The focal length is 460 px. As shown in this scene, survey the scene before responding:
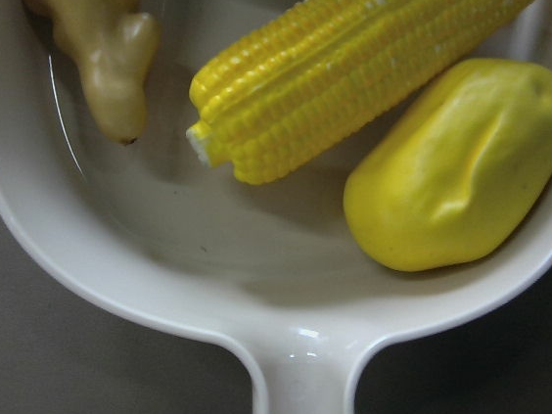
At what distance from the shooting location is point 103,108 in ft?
0.54

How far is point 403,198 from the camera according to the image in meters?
0.15

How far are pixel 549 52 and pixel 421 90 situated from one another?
6.5 cm

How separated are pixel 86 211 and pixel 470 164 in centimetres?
14.4

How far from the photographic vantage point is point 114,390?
0.629 ft

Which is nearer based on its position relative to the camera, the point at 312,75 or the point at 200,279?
the point at 312,75

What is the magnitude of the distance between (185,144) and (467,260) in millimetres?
119

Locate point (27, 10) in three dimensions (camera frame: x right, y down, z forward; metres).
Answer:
(-0.097, -0.077, 0.176)

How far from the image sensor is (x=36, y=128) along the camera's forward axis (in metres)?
0.18

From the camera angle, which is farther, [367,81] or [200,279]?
[200,279]

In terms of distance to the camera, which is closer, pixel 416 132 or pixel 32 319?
pixel 416 132

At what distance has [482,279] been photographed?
15.6cm

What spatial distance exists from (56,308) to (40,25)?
11.7 centimetres

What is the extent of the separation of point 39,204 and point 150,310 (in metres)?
0.06

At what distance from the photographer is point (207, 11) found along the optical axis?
0.646 feet

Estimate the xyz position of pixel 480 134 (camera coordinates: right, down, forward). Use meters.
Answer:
(0.066, -0.023, 0.149)

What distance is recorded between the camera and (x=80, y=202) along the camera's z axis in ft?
0.60

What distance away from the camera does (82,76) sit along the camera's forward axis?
6.51 inches

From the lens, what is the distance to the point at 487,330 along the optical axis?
0.660 ft

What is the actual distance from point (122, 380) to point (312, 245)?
0.10m

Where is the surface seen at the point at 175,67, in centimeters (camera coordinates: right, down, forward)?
(-4.3, -6.0, 19.5)
